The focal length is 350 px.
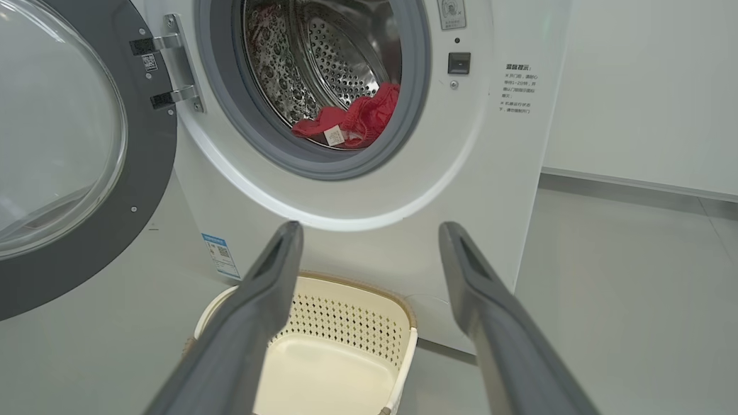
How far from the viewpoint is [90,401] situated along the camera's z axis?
0.516 metres

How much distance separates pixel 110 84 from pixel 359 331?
1.551ft

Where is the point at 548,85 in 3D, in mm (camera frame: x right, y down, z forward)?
(156, -107, 306)

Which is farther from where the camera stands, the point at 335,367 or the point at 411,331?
the point at 335,367

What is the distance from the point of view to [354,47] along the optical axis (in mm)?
709

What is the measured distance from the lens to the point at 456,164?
0.391 meters

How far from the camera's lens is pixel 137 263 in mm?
792

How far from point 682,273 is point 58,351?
1195mm

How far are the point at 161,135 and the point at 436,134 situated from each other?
357 millimetres

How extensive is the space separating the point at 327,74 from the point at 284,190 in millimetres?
315

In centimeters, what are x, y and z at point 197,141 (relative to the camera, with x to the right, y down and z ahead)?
(-26.1, -10.1, 51.9)

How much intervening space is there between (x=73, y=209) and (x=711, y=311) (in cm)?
99.2

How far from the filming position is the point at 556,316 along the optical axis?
626 mm

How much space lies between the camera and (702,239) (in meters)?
0.775

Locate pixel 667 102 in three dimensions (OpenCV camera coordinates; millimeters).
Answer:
(639, -225, 747)

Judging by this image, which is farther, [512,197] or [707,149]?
[707,149]

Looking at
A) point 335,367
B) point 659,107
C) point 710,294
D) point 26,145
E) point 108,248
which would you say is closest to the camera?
point 26,145

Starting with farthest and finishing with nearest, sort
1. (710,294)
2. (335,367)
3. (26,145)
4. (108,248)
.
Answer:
(710,294) > (335,367) > (108,248) > (26,145)

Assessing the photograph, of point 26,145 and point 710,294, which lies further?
point 710,294

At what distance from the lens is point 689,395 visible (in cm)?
50.2

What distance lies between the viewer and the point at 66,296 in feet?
2.341

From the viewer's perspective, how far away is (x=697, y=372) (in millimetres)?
531

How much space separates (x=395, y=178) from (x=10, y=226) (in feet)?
1.351
